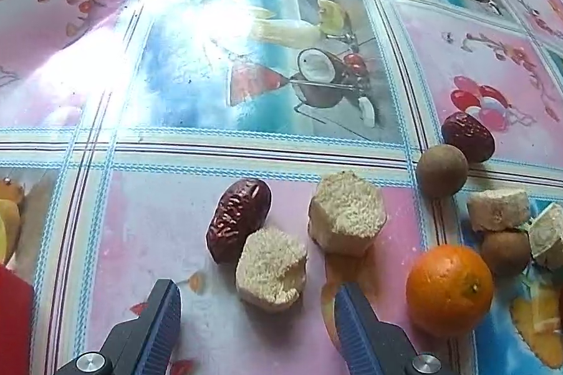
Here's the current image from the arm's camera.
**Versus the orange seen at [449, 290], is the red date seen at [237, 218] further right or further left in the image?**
Left

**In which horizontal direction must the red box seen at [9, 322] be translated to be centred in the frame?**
Right

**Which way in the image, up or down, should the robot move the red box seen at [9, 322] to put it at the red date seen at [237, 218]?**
Up

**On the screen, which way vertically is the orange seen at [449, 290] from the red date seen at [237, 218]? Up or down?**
Down

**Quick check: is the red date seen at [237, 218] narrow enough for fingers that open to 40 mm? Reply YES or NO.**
YES

